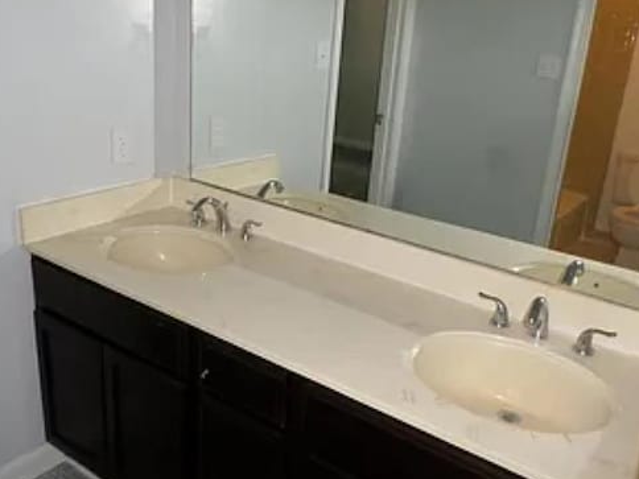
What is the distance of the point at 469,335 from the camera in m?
1.49

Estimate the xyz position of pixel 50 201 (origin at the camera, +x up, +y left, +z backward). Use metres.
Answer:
(0.12, 0.81, -1.92)

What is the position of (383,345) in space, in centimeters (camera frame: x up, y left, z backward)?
(-24, -15, -143)

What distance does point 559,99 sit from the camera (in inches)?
61.3

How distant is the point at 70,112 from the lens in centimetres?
189

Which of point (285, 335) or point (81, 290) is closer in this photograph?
point (285, 335)

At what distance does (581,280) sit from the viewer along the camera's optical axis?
60.2 inches

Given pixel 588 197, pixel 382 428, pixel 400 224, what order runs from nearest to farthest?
1. pixel 382 428
2. pixel 588 197
3. pixel 400 224

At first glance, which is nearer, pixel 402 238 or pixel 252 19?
pixel 402 238

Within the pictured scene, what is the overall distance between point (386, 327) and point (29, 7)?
1285 millimetres

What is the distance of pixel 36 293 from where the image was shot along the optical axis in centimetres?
194

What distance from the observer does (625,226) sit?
1.48 meters

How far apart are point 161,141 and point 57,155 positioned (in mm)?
391

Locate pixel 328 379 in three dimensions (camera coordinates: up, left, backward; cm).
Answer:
(-29, -2, -130)

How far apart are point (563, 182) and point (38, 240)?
1501mm

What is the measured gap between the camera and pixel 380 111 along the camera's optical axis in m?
1.87

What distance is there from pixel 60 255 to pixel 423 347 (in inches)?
42.0

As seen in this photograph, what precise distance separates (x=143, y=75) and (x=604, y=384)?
64.2 inches

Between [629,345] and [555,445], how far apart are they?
1.49 ft

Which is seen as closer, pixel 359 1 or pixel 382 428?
pixel 382 428

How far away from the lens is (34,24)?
68.2 inches

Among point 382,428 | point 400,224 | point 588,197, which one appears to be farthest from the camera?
point 400,224

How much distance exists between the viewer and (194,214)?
2.15 meters
